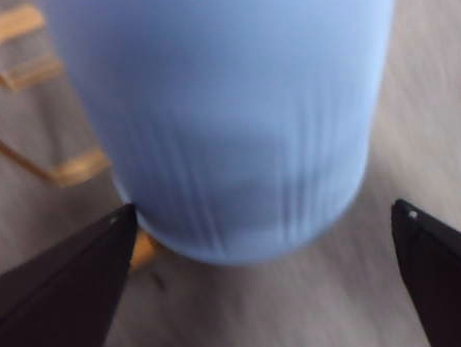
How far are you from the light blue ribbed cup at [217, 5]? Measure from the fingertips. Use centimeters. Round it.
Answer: 8 centimeters
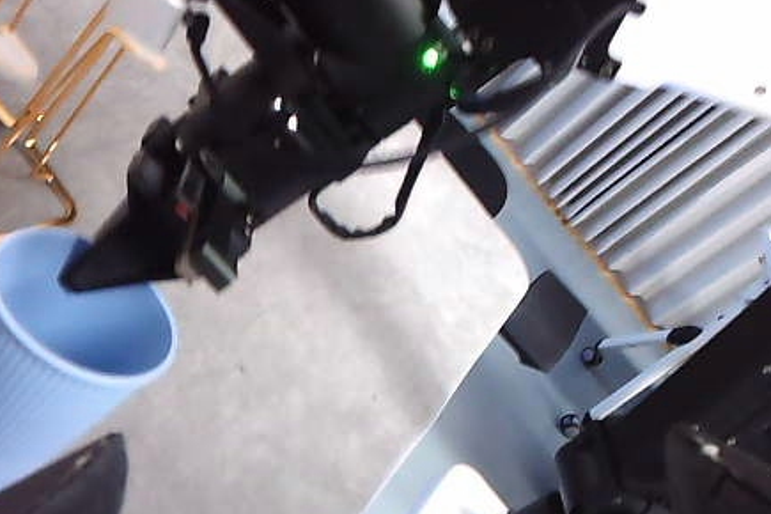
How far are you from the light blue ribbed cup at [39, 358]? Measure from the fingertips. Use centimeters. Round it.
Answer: 22 centimeters
